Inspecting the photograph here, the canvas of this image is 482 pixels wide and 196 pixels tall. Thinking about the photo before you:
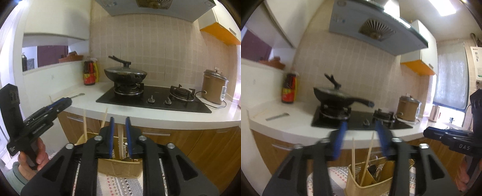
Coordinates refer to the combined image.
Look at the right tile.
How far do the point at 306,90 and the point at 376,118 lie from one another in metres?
0.685

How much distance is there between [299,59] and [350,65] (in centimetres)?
53.4

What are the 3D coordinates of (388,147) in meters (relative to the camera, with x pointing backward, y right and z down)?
(-0.071, 0.023, 0.041)

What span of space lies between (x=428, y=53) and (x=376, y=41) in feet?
2.257

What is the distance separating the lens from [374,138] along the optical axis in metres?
0.404

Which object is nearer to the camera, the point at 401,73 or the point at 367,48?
the point at 367,48

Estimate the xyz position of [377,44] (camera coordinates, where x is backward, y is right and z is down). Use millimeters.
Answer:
(-912, 183, -634)

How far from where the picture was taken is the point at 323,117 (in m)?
0.510

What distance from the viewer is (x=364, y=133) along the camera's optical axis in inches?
17.41

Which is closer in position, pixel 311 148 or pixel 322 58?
pixel 311 148

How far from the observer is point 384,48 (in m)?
0.963

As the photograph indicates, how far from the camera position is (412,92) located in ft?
4.200

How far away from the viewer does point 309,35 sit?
663mm

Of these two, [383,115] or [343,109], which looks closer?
[343,109]

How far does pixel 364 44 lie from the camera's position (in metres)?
0.899

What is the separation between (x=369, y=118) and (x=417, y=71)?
1107 mm

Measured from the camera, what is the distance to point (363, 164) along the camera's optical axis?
190 millimetres
